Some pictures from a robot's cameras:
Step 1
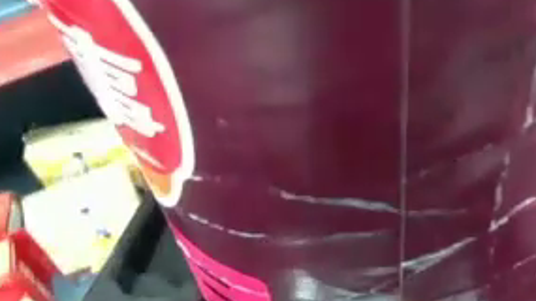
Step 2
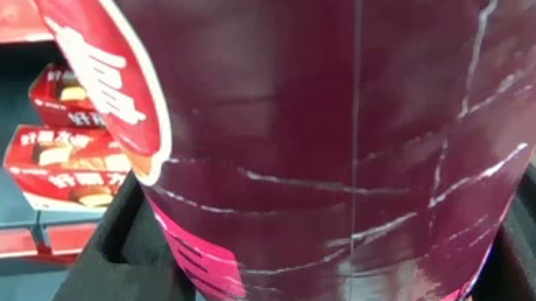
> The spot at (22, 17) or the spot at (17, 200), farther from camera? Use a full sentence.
Of the spot at (22, 17) and the spot at (17, 200), the camera is farther from the spot at (17, 200).
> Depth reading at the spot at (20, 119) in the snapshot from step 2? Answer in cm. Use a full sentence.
The distance between the camera and the spot at (20, 119) in the snapshot from step 2 comes out to 75.7 cm.
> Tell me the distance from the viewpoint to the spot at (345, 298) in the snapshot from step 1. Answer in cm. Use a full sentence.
The camera is separated from the spot at (345, 298) in the snapshot from step 1 by 7.0 cm.
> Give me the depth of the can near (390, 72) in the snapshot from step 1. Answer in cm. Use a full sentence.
From the lens, the can near (390, 72) in the snapshot from step 1 is about 4.6 cm away.
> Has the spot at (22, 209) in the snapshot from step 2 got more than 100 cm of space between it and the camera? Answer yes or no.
no
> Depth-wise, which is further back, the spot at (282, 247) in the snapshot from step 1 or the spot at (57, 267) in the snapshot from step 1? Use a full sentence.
Checking the spot at (282, 247) in the snapshot from step 1 against the spot at (57, 267) in the snapshot from step 1, the farther from the camera turns out to be the spot at (57, 267) in the snapshot from step 1.
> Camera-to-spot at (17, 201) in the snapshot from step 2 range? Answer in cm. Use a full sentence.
The spot at (17, 201) in the snapshot from step 2 sits 72.2 cm from the camera.
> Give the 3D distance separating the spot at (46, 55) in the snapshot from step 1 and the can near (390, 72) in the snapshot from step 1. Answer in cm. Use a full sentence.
The 3D distance between the spot at (46, 55) in the snapshot from step 1 and the can near (390, 72) in the snapshot from step 1 comes to 46.8 cm.
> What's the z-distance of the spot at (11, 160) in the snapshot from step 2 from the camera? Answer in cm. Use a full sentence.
The distance from the camera to the spot at (11, 160) in the snapshot from step 2 is 64.9 cm.
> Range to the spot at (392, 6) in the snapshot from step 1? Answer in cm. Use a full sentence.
From the lens, the spot at (392, 6) in the snapshot from step 1 is about 4.2 cm away.
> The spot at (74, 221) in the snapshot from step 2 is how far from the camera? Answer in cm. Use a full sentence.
Along the camera's viewing axis, the spot at (74, 221) in the snapshot from step 2 is 71.3 cm out.
